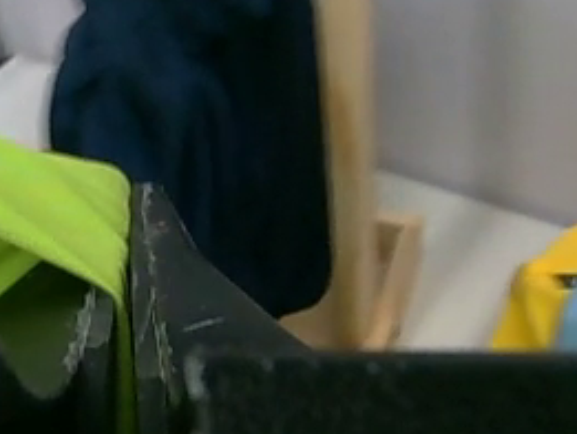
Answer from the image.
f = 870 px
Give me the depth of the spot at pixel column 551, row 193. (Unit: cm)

Around 78.7 centimetres

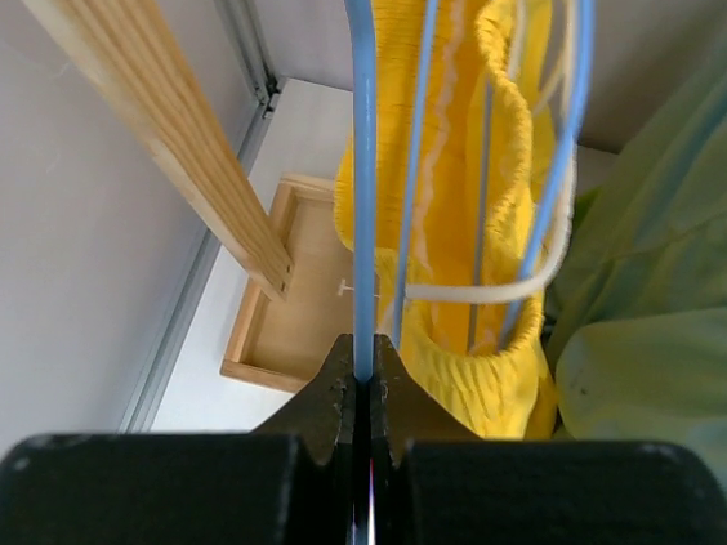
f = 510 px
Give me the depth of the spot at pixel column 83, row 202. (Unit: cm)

Around 44.3 centimetres

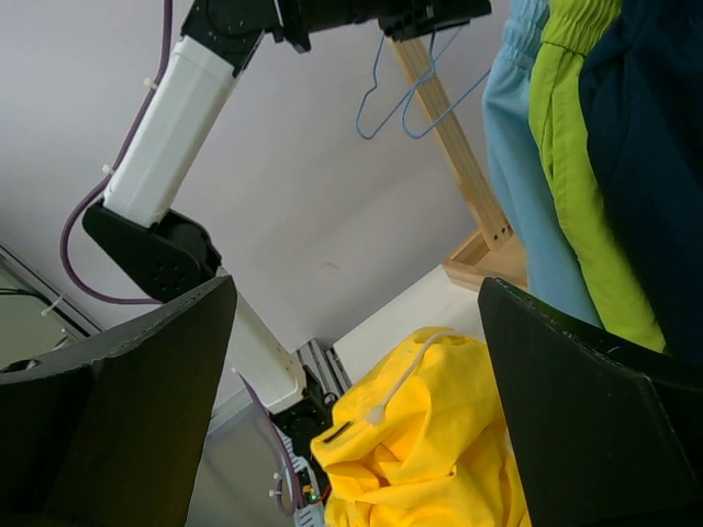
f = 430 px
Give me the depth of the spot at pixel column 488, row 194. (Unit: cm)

Around 75.0 centimetres

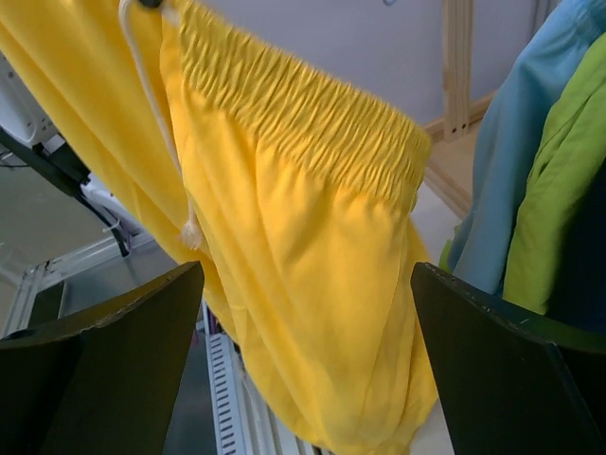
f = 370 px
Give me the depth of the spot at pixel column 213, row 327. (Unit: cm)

Around 61.0 centimetres

